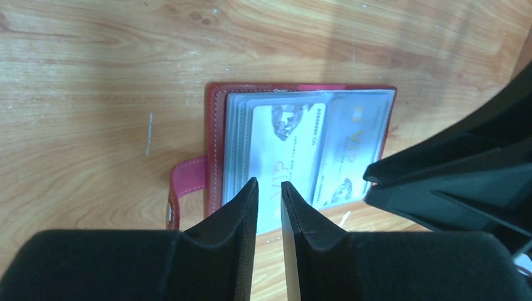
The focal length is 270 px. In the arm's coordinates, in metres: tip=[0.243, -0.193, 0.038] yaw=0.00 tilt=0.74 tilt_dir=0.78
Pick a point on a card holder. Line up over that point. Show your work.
Card holder: pixel (196, 175)
Going straight down, the gripper lands at: (251, 172)
Offset right in the picture ≈ -0.032 m
Offset up in the picture ≈ 0.002 m
Picture right, in the arm's axes = (cos(yaw), sin(yaw)) = (cos(0.00), sin(0.00)) = (1.000, 0.000)
Picture up, in the arm's axes = (-sin(yaw), cos(yaw)) = (0.000, 1.000)
Move = offset right * picture right + offset up * picture up = -0.032 * (1.000, 0.000) + 0.002 * (0.000, 1.000) = (-0.032, 0.002) m
Goal = tip + move = (0.243, -0.193) + (-0.032, 0.002) = (0.211, -0.191) m
Distance to move = sqrt((-0.032)^2 + 0.002^2) = 0.032 m
Lined up to begin with (within 0.02 m)? 0.032 >= 0.02, so no
